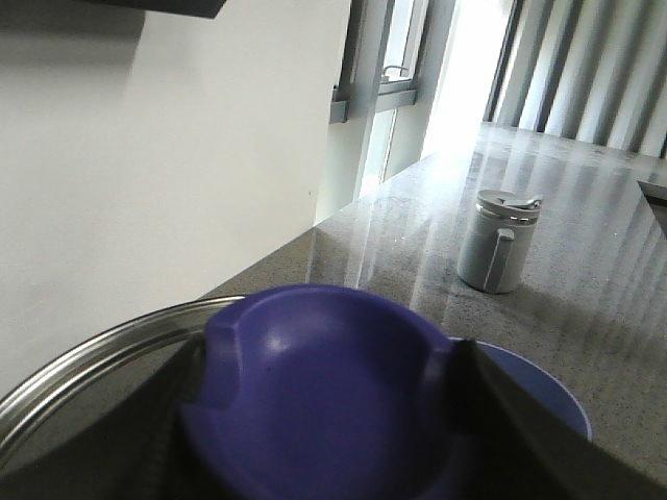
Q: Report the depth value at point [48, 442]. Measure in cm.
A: approximately 7.1 cm
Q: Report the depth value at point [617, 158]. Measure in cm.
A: approximately 190.4 cm
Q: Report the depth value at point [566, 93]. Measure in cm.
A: approximately 220.9 cm
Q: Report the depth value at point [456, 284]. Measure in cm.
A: approximately 71.3 cm
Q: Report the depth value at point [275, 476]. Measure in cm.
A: approximately 9.2 cm
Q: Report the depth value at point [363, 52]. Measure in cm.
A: approximately 154.1 cm
